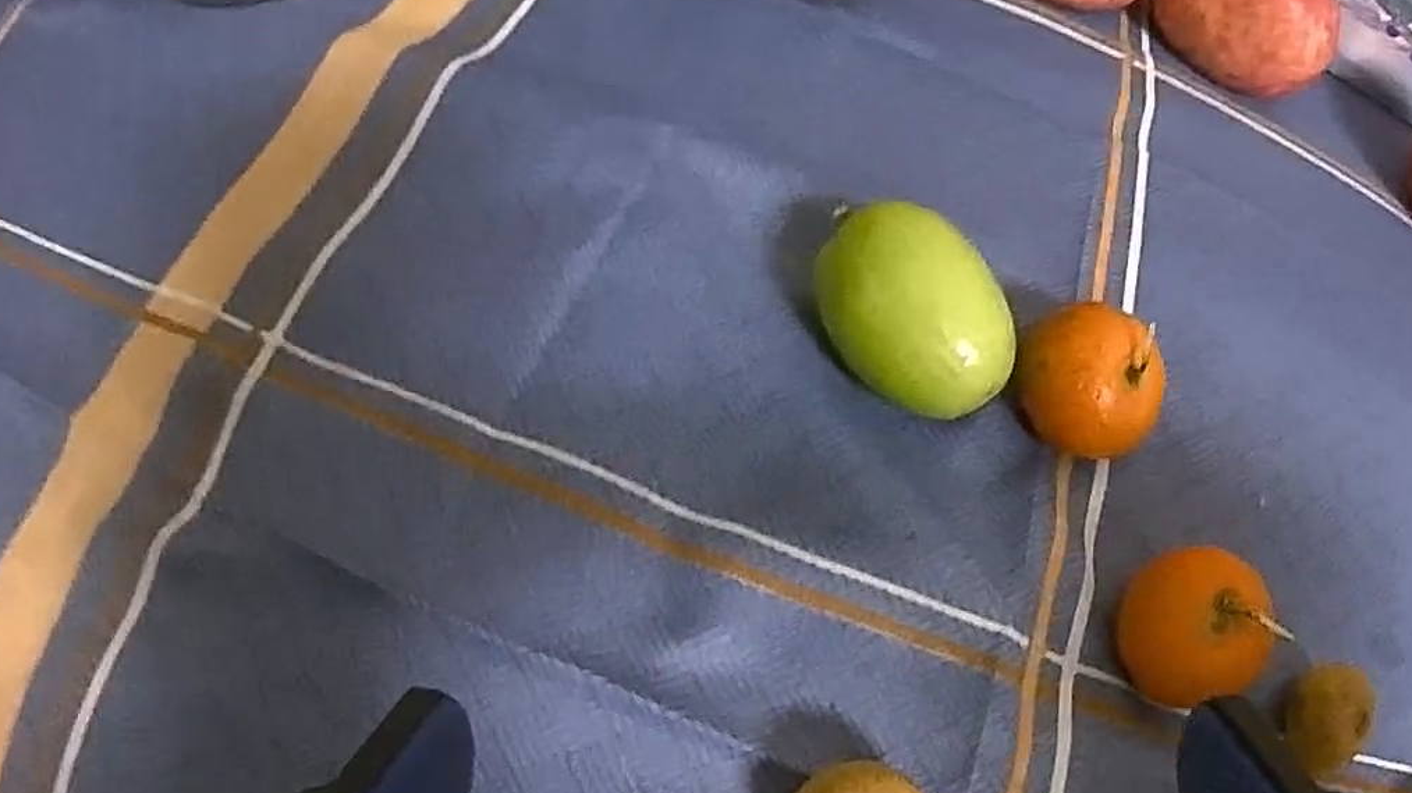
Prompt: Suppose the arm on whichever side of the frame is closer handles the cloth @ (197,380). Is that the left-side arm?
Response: yes

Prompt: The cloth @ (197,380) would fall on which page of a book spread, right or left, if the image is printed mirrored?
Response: right

